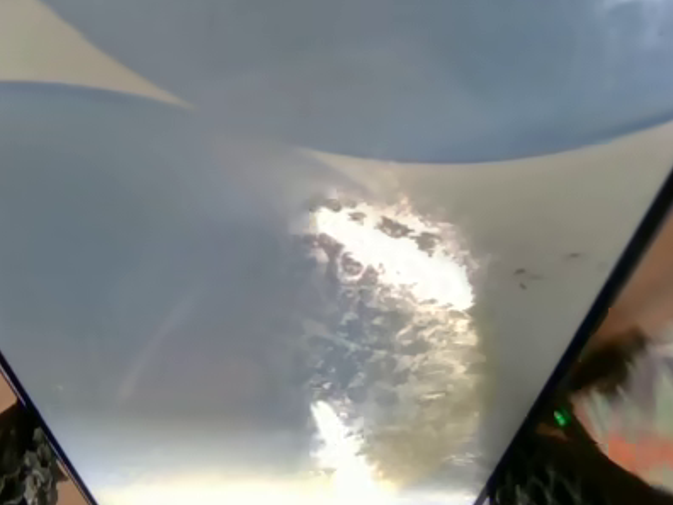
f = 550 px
Does point (68,422) sit beyond the 16 cm mark from the camera? (yes/no)
=> No
how far is point (126,235) from point (345,354) in real life
Measure in cm. Roughly is fine. Tell me briefly.
=> The distance is about 3 cm.
how far point (106,325) from point (191,339)
Measure in cm. Roughly is fine. Tell me briefly.
=> Just about 1 cm.
Depth of point (524,444) minus depth of point (191,339), in cm? Roughly is fine. Tell me briefly.
=> Estimated 2 cm.
Please report the distance between the lens and point (345,354). Measure in cm. Roughly is fine. Tell me briefly.
=> It's roughly 7 cm from the lens.
Point (524,444) from point (316,337), distance, in cm? Roughly is fine. Tell me briefly.
=> Straight line: 4 cm.
